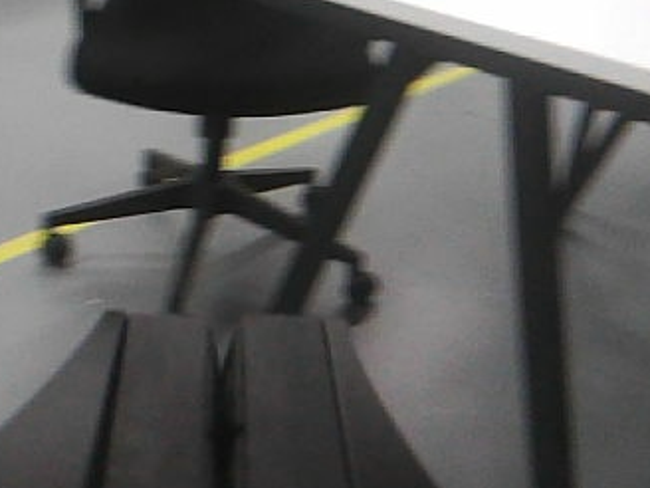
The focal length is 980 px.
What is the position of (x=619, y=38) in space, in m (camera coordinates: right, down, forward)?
(0.275, -0.195, 0.954)

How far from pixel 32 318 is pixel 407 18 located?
0.927 m

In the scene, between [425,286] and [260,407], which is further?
[425,286]

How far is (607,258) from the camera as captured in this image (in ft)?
7.083

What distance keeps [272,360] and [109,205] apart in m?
1.712

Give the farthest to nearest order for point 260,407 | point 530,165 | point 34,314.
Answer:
point 34,314 > point 530,165 > point 260,407

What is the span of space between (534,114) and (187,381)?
3.011 ft

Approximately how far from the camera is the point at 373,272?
1977 mm

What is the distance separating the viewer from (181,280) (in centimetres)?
164.9

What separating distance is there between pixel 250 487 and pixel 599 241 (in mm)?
2224

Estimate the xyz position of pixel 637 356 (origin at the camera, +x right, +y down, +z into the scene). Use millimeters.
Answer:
(548, 195, 1852)

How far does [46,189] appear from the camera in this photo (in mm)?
2095

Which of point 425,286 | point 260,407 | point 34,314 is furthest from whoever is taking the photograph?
point 425,286

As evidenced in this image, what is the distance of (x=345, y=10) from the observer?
108.0 centimetres

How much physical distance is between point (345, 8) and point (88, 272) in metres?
0.886

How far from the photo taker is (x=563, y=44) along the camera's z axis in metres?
0.931

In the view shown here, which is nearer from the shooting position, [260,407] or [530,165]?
[260,407]

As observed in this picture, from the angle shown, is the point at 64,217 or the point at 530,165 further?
the point at 64,217

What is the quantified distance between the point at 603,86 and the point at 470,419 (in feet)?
2.711

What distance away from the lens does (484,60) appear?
987mm

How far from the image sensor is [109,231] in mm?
1959

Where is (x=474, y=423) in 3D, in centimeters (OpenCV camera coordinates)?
(23.2, 28.1, 161.8)

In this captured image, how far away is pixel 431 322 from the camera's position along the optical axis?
1844mm
